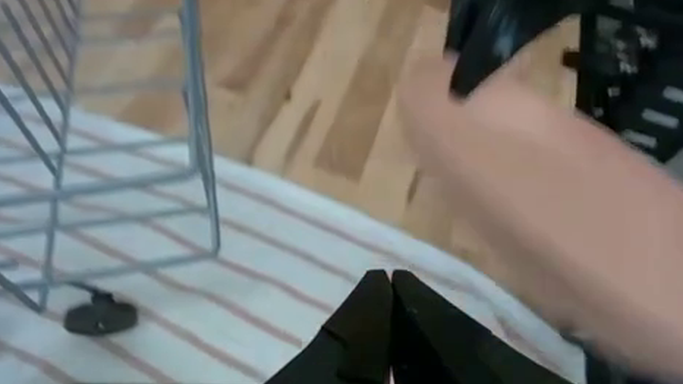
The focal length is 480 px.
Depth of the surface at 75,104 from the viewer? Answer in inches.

17.4

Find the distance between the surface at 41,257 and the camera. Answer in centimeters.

34.6

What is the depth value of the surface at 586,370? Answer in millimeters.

337

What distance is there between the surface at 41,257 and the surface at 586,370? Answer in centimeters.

40.9

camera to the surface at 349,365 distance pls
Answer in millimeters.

62

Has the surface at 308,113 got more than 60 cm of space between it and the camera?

nope

